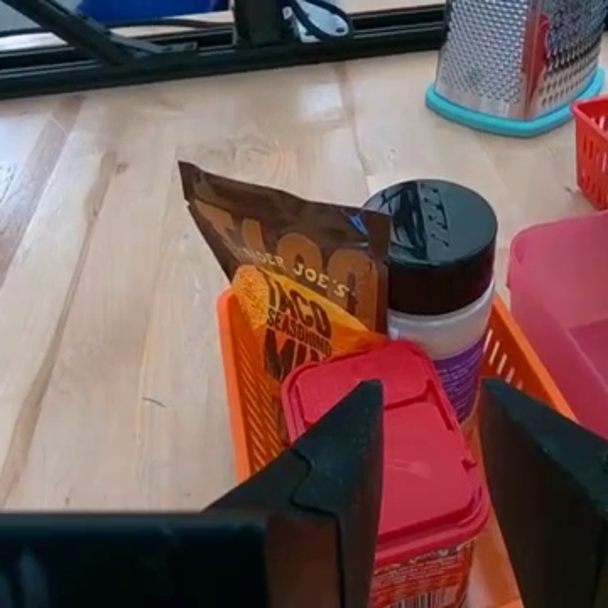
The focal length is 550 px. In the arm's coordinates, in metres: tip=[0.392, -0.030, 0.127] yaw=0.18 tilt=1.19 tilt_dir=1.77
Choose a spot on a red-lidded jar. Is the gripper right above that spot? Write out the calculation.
Red-lidded jar: pixel (434, 504)
Going straight down, the gripper lands at: (429, 506)
Offset right in the image: about 0.001 m
Offset up in the image: about 0.001 m
Image right, in the arm's axes = (cos(yaw), sin(yaw)) = (cos(0.18), sin(0.18)) = (0.984, 0.179)
Image up, in the arm's axes = (-sin(yaw), cos(yaw)) = (-0.179, 0.984)
Move = offset right * image right + offset up * image up = 0.001 * (0.984, 0.179) + 0.001 * (-0.179, 0.984) = (0.001, 0.001) m
Target = tip + move = (0.392, -0.030) + (0.001, 0.001) = (0.393, -0.029) m
Distance to move = sqrt(0.001^2 + 0.001^2) = 0.001 m
Lined up (within 0.02 m)? 0.001 < 0.02, so yes
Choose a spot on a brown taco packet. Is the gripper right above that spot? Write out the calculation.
Brown taco packet: pixel (299, 250)
Going straight down, the gripper lands at: (429, 506)
Offset right in the image: about -0.035 m
Offset up in the image: about 0.069 m
Image right, in the arm's axes = (cos(yaw), sin(yaw)) = (cos(0.18), sin(0.18)) = (0.984, 0.179)
Image up, in the arm's axes = (-sin(yaw), cos(yaw)) = (-0.179, 0.984)
Move = offset right * image right + offset up * image up = -0.035 * (0.984, 0.179) + 0.069 * (-0.179, 0.984) = (-0.047, 0.062) m
Target = tip + move = (0.392, -0.030) + (-0.047, 0.062) = (0.345, 0.032) m
Distance to move = sqrt((-0.047)^2 + 0.062^2) = 0.078 m
Lined up (within 0.02 m)? 0.078 >= 0.02, so no
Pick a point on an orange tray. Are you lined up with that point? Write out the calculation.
Orange tray: pixel (510, 360)
Going straight down, the gripper lands at: (429, 506)
Offset right in the image: about 0.037 m
Offset up in the image: about 0.078 m
Image right, in the arm's axes = (cos(yaw), sin(yaw)) = (cos(0.18), sin(0.18)) = (0.984, 0.179)
Image up, in the arm's axes = (-sin(yaw), cos(yaw)) = (-0.179, 0.984)
Move = offset right * image right + offset up * image up = 0.037 * (0.984, 0.179) + 0.078 * (-0.179, 0.984) = (0.022, 0.083) m
Target = tip + move = (0.392, -0.030) + (0.022, 0.083) = (0.414, 0.053) m
Distance to move = sqrt(0.022^2 + 0.083^2) = 0.086 m
Lined up (within 0.02 m)? 0.086 >= 0.02, so no
